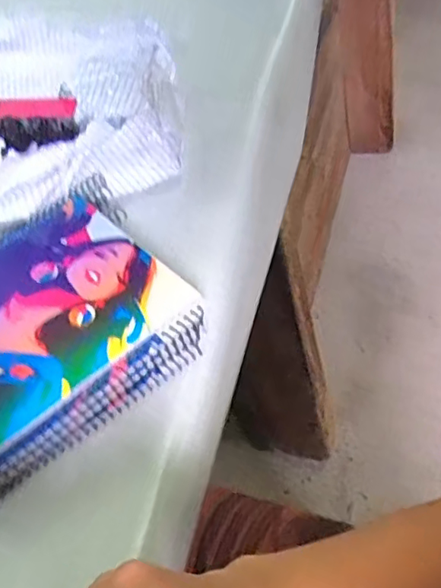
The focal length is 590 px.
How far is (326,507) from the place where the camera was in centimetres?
116.4

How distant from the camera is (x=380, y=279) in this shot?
1478 millimetres

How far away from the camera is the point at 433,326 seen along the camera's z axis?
55.26 inches

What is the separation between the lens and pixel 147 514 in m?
0.344

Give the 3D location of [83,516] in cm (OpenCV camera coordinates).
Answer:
(-8.3, 13.4, 34.2)

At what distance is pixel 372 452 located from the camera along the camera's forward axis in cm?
120.7

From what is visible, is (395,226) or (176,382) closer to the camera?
(176,382)

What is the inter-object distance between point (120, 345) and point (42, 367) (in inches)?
2.01

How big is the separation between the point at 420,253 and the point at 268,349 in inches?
32.73

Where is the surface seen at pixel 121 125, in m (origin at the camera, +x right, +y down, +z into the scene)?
(-0.082, -0.137, 0.487)

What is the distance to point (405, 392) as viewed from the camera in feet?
4.312

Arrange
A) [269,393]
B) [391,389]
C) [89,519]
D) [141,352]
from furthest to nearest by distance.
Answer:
1. [391,389]
2. [269,393]
3. [141,352]
4. [89,519]

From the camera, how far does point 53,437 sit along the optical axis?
34.6 centimetres

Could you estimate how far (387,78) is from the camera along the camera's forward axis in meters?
1.602

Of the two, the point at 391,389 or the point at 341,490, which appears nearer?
the point at 341,490

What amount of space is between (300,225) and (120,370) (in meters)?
1.017

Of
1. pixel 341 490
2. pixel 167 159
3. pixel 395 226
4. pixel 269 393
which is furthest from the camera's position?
pixel 395 226

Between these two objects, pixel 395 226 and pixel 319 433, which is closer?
pixel 319 433

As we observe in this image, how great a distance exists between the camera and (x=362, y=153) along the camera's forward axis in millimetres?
1773

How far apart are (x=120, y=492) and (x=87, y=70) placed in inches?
13.94

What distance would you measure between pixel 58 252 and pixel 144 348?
10.6 cm

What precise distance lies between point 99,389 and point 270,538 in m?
0.220

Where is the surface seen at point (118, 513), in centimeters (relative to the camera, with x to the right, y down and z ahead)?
(-6.1, 13.2, 34.2)
